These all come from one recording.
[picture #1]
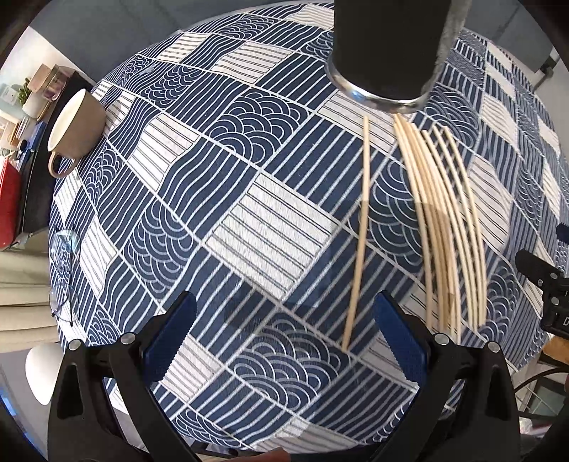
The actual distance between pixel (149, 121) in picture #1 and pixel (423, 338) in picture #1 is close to 30.0 centimetres.
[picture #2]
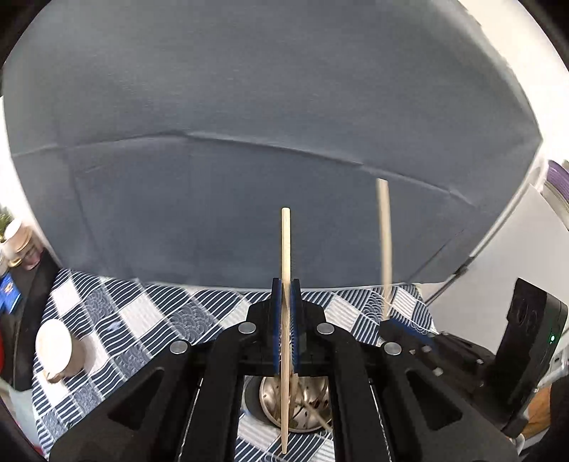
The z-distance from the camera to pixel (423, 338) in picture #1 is 6.6 centimetres.
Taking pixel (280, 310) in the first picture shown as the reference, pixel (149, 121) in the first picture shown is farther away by 4.2 centimetres.
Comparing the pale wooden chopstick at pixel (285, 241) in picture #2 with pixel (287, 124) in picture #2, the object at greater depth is pixel (287, 124) in picture #2.
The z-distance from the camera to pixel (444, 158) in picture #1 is 15.3 centimetres.
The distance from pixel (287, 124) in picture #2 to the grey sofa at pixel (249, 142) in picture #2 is 4.6 centimetres.
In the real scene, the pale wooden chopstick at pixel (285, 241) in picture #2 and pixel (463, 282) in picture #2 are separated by 85.0 centimetres, point to point.
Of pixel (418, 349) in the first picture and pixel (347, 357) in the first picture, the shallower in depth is pixel (418, 349) in the first picture.
